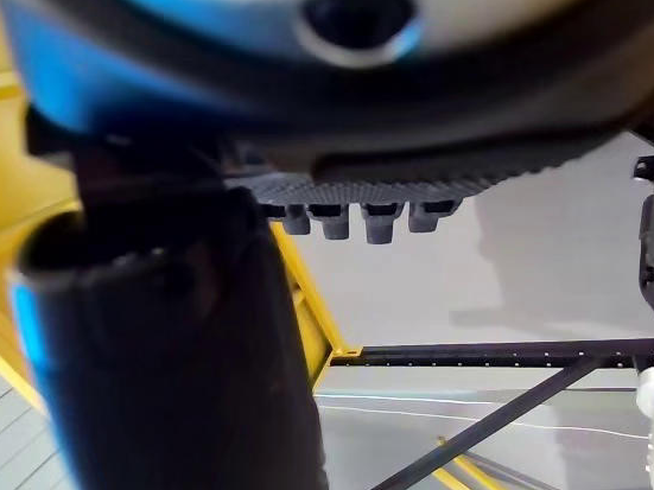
Prompt: How much larger is the depth of the surface at x=367, y=196 than that of the surface at x=437, y=46?
Response: 2.8 centimeters behind.

Prompt: What distance is the surface at x=273, y=434 from the camera at?
Response: Approximately 6.7 centimeters.

Prompt: Camera-to-surface at x=285, y=399 range?
Response: Looks like 6.9 centimeters.

